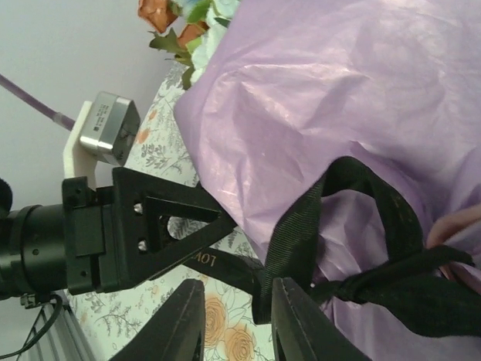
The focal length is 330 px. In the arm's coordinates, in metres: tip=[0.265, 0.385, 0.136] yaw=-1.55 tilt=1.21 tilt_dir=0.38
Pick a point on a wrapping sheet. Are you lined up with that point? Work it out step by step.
Wrapping sheet: at (404, 79)
Spot straight below the gripper: (411, 347)
Gap right in the picture ≈ 0.053 m, after correcting for the viewing angle (in raw pixels, the point is left of the landing spot)
Gap up in the picture ≈ 0.101 m
Picture right, in the arm's axes = (cos(yaw), sin(yaw)) = (cos(-1.55), sin(-1.55)) = (0.021, -1.000)
Picture up, in the arm's axes = (-sin(yaw), cos(yaw)) = (1.000, 0.021)
Move = gap right × picture right + gap up × picture up = 0.053 × (0.021, -1.000) + 0.101 × (1.000, 0.021) = (0.102, -0.051) m
New position = tip + move = (0.265, 0.385) + (0.102, -0.051) = (0.367, 0.334) m
Length of the move = √(0.102² + (-0.051)²) = 0.114 m
Lined up (within 0.02 m)? 0.114 ≥ 0.02, so no
